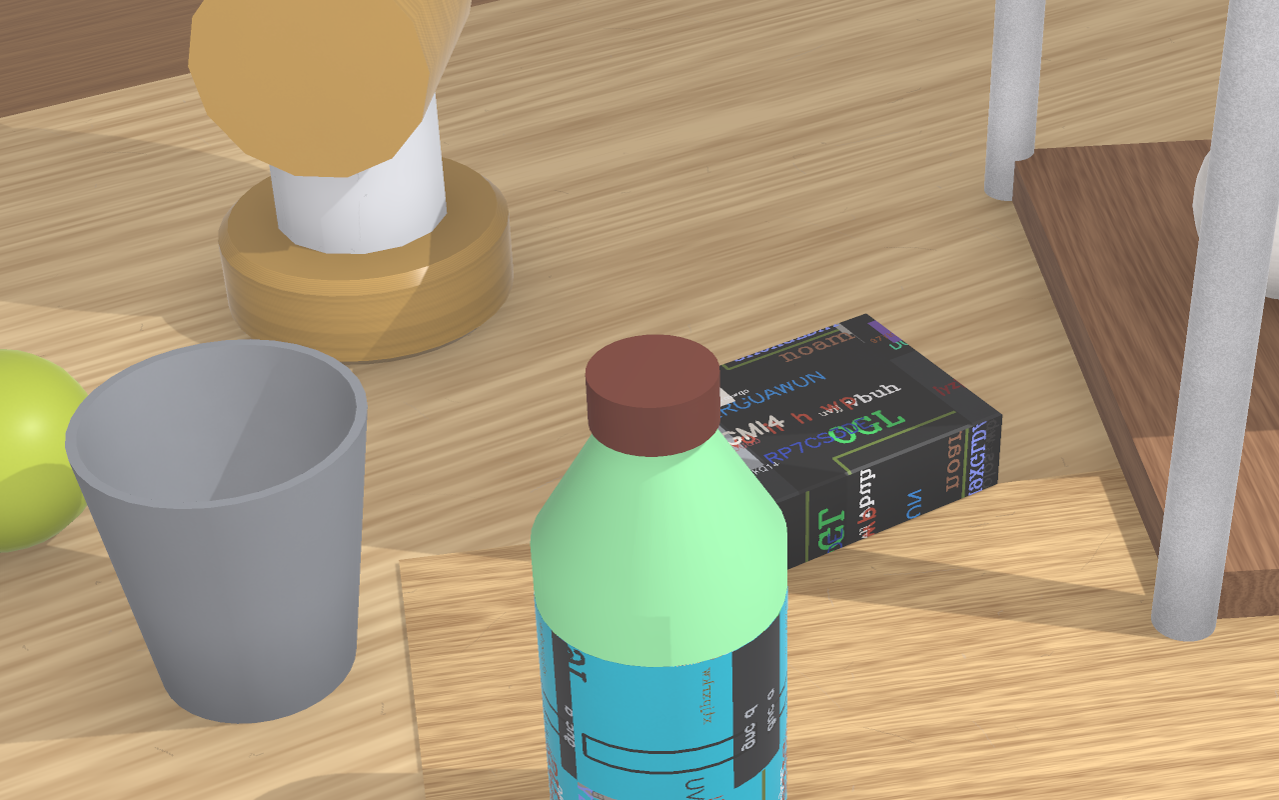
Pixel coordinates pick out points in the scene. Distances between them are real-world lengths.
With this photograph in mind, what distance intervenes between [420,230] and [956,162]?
0.783ft

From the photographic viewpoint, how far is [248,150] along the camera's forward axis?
0.723 meters

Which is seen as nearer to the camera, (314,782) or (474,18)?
(314,782)

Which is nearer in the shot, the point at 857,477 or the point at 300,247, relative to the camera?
the point at 857,477

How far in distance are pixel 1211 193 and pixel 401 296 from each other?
0.306 meters

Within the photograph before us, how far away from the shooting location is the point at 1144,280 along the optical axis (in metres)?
0.753

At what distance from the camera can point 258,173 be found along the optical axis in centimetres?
88.7

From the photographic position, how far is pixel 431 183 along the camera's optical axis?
2.499ft

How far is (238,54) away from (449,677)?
227mm

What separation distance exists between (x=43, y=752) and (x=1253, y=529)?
1.171 feet

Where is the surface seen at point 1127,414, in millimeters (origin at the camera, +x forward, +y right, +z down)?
(685, 157, 5)

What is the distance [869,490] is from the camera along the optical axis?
25.74 inches

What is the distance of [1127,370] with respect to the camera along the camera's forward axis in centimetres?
70.6

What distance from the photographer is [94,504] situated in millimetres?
566

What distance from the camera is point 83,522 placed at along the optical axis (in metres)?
0.689

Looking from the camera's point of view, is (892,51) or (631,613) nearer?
(631,613)

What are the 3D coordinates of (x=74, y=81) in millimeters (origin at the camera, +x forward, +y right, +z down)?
(2657, -705, -397)
